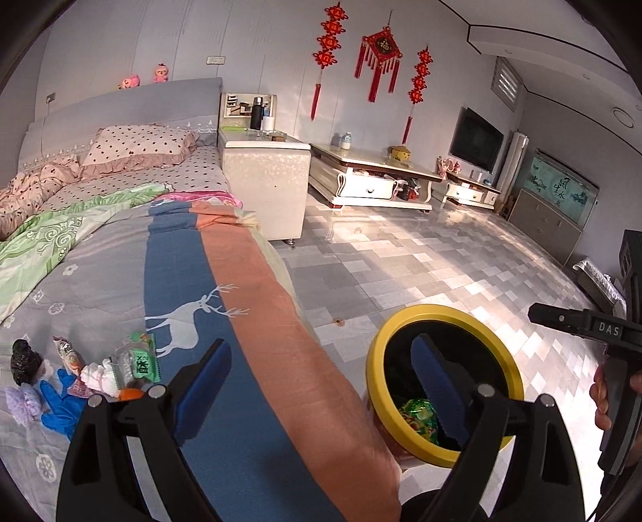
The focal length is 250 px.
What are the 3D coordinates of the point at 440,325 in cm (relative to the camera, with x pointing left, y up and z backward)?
(-21.1, -9.1, -39.2)

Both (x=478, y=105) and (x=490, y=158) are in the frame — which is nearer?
(x=478, y=105)

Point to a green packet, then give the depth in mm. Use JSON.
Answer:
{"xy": [143, 357], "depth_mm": 236}

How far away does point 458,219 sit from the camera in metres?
2.766

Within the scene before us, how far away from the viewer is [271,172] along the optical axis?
3.796 feet

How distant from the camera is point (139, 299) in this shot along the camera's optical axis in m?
0.331

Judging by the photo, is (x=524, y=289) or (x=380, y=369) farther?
(x=524, y=289)

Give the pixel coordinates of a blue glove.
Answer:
(60,406)

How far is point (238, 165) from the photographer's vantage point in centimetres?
106.5

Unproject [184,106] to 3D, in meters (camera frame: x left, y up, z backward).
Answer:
(1.011, 1.245, -1.311)

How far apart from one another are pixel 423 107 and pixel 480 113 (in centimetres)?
140.8

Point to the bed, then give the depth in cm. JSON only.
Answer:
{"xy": [249, 289], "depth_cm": 39.1}

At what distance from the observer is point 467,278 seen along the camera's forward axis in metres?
1.612

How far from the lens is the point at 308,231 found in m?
1.676

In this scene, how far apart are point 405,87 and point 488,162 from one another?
8.210ft

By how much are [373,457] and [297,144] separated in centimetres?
130.6

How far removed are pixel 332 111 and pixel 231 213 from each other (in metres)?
2.182

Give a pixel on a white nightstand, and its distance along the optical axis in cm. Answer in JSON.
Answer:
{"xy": [265, 181], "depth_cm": 116.7}

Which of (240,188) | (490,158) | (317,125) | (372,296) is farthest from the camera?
(490,158)

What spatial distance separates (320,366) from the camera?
0.313m

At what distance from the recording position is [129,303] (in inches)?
12.60
